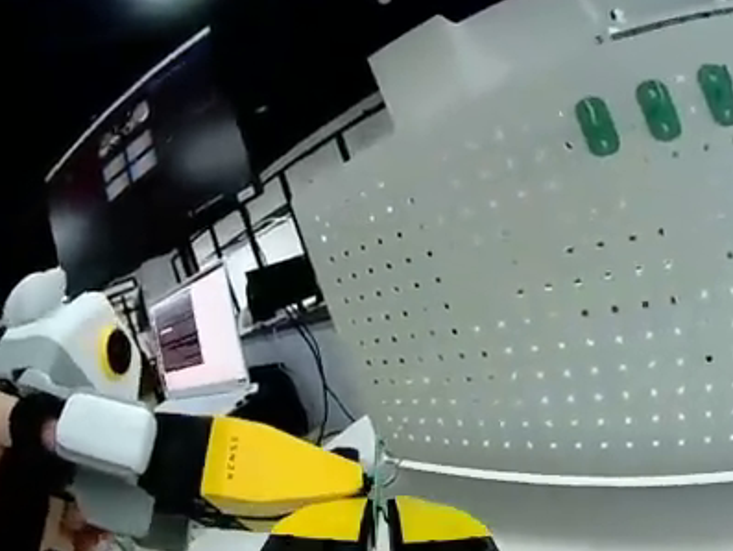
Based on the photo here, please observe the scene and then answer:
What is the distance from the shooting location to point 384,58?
2.866 m

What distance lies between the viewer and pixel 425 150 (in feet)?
1.098

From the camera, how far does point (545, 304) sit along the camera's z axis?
0.977 feet

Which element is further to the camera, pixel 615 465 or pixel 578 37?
pixel 578 37

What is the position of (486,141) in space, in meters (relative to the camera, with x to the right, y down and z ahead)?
(0.096, -0.111, 0.295)

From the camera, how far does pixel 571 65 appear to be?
23.0 centimetres

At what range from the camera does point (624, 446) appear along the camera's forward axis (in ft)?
0.883

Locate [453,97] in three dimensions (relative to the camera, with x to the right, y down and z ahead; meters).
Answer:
(0.627, -1.331, 2.634)

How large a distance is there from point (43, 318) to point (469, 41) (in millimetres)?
3102

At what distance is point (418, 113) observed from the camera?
2830mm

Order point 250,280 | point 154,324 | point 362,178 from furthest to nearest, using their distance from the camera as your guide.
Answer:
point 250,280, point 154,324, point 362,178

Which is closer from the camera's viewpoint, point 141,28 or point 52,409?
point 52,409

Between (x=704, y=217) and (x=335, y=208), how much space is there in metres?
0.355

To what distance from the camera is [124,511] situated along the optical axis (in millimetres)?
89

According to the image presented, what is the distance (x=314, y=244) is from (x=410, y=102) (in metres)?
2.743

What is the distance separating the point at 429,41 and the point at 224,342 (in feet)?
9.323

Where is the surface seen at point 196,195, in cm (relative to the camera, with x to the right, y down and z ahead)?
(-28.3, -13.9, 60.3)

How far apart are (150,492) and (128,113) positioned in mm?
784

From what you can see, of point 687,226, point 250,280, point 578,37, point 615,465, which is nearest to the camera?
point 687,226

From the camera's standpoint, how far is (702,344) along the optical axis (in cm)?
21.1

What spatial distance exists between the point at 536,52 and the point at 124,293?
502.4 centimetres

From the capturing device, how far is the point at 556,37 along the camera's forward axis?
210.3 centimetres
